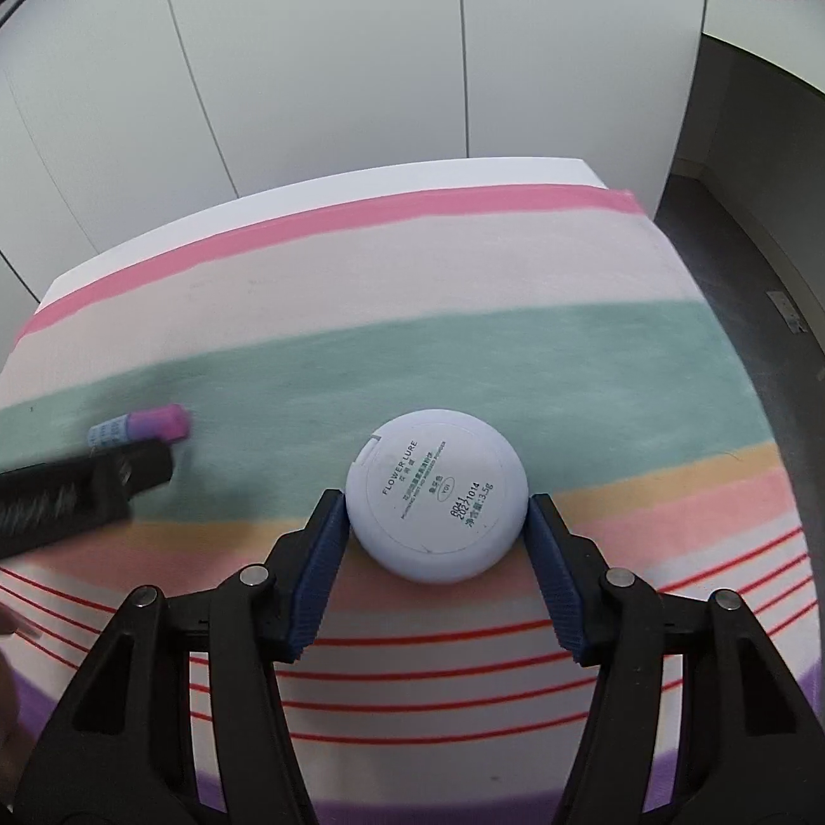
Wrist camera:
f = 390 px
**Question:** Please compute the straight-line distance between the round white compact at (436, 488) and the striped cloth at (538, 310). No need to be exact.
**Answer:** It's about 99 millimeters.

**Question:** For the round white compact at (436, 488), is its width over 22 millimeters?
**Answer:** Yes.

